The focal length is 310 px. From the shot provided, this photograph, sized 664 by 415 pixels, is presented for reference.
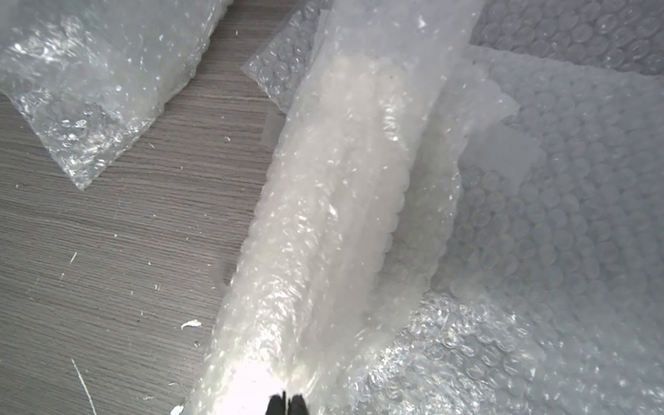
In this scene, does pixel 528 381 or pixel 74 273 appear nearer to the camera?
pixel 528 381

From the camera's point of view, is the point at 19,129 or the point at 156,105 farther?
the point at 19,129

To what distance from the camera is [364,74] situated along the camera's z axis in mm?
130

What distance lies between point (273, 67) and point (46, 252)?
9.05 inches

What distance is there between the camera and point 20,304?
225 mm

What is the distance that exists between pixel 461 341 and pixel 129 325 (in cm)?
22.5

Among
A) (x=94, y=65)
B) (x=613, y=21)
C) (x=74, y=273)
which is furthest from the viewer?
(x=74, y=273)

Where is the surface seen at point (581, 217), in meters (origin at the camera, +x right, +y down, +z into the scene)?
(0.119, 0.006, 0.168)

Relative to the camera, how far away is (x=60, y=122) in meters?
0.21

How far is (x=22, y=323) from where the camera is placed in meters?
0.22

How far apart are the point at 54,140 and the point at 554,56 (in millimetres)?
322

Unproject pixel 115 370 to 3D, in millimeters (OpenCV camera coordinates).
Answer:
(-166, 117, 212)

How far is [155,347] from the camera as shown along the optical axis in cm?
21.0

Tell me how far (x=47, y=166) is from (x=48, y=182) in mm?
12

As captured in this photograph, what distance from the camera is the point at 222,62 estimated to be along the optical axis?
21.6 cm

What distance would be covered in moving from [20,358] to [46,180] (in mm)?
141

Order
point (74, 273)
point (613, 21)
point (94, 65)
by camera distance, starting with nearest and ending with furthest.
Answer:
point (94, 65) < point (613, 21) < point (74, 273)

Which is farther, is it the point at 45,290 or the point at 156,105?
the point at 45,290

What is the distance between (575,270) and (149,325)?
0.857 ft

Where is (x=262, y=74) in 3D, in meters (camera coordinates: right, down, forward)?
(-0.048, -0.081, 0.208)

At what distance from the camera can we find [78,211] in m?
0.23

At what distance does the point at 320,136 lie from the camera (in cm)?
12.4

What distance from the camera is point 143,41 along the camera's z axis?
0.16m
